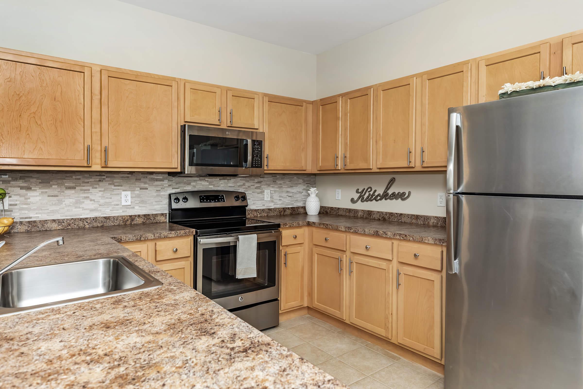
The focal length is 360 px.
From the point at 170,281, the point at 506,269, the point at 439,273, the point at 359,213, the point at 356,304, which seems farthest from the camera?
the point at 359,213

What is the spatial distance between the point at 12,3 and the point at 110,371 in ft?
9.23

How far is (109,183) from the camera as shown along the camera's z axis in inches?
110

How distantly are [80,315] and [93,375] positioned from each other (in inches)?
14.6

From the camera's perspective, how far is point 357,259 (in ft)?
9.02

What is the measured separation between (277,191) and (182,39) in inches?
65.1

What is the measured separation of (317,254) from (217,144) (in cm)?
127

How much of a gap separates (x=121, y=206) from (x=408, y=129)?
91.0 inches

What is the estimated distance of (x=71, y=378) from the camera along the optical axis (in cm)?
65

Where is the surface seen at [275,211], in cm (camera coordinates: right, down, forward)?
(-17, 17, 364)

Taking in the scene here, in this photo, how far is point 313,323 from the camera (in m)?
3.13

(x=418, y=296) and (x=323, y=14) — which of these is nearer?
(x=418, y=296)

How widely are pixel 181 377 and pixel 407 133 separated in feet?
7.88

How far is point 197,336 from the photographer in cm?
83

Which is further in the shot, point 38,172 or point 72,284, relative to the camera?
point 38,172

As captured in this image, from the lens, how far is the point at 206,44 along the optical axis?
3217 mm

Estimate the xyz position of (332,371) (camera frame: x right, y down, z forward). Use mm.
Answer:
(268, 1159, 2326)

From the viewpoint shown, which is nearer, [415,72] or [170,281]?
[170,281]

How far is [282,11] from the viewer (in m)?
2.92

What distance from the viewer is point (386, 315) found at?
256 centimetres

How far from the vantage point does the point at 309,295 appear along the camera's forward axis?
3236 millimetres

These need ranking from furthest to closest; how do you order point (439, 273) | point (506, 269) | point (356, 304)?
point (356, 304) → point (439, 273) → point (506, 269)

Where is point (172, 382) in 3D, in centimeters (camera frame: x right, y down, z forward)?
(-21, 34, 64)
